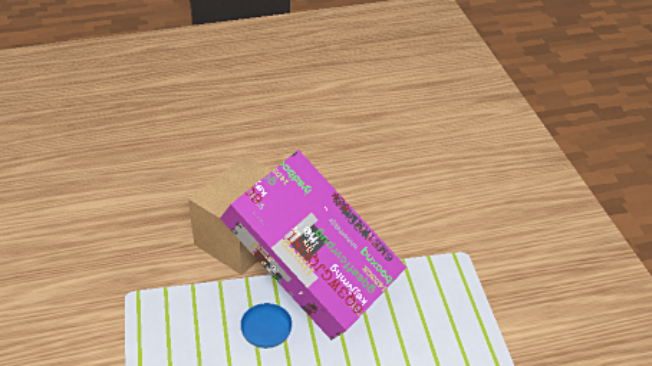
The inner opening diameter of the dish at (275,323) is 5.8 centimetres.
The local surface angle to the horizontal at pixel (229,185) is 0°.
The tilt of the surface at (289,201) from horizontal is 29°.
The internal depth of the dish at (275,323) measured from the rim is 1.1 centimetres.
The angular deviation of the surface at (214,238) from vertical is 0°.
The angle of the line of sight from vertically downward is 47°.
